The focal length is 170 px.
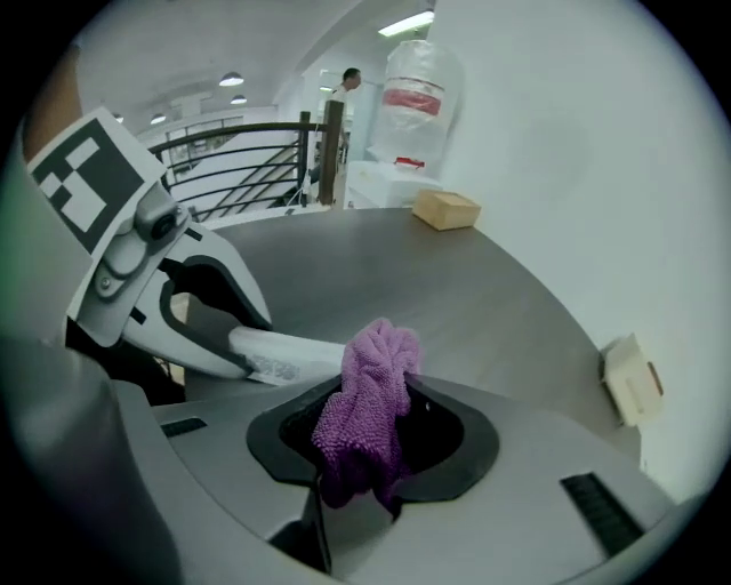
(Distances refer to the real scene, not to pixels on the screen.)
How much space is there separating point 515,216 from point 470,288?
0.386 metres

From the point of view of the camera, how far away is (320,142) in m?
1.457

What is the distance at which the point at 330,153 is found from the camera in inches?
60.30

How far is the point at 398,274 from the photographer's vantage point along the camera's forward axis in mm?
290

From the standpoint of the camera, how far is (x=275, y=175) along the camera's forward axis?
195.9 centimetres

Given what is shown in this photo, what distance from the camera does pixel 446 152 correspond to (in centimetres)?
54.9

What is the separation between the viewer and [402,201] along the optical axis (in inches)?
21.48

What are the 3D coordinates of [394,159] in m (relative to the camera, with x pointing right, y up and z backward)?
(0.080, 0.454, -0.517)

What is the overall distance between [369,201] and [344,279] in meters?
0.443

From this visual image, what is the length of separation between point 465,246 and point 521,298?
199 mm

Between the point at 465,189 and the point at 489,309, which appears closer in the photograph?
the point at 489,309

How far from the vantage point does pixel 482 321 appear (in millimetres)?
252

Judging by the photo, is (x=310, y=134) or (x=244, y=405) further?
(x=310, y=134)

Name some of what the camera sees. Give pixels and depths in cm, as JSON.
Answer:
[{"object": "bunched cloth", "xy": [367, 410], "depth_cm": 7.4}]

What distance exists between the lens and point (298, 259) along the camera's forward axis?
26.9 cm

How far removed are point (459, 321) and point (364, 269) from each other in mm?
171

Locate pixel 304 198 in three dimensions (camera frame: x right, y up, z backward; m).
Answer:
(-0.781, 1.059, -1.794)

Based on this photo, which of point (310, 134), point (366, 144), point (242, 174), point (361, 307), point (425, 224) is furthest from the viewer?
point (366, 144)
